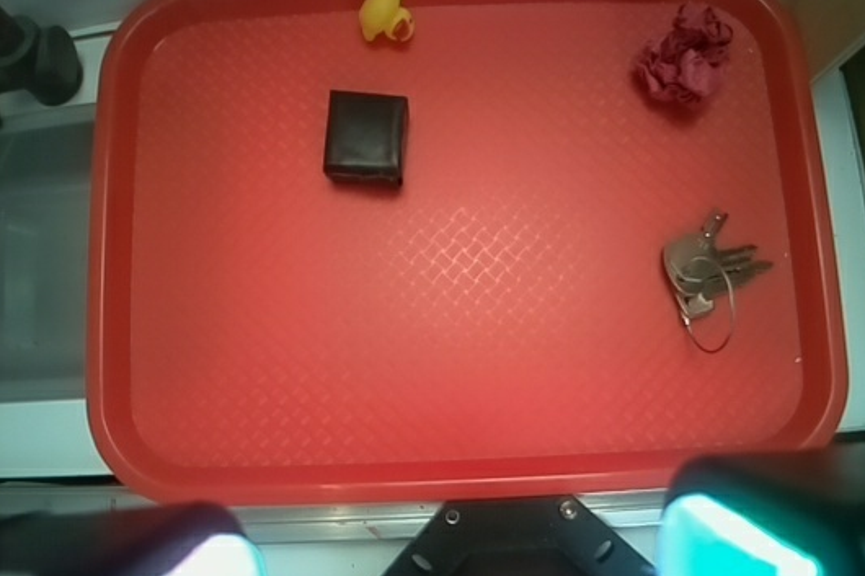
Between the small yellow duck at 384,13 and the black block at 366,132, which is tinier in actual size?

small yellow duck

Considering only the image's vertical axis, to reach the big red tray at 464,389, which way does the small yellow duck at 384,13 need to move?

down

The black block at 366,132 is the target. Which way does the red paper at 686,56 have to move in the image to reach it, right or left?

left

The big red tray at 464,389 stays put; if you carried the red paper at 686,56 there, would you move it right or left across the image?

left

